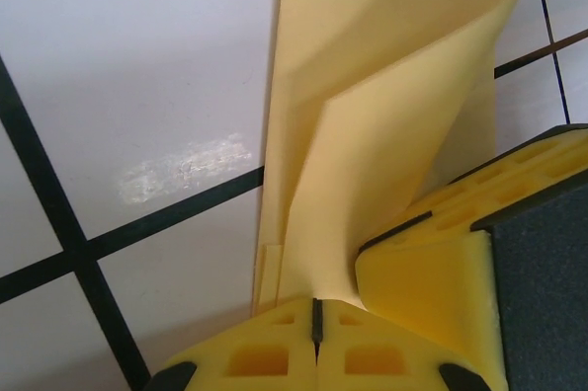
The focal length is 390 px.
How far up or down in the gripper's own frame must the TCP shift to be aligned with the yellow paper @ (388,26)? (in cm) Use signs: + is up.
+6.1
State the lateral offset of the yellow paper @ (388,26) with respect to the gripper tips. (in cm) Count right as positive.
+2.1
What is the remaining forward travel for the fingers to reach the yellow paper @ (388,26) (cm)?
5.3
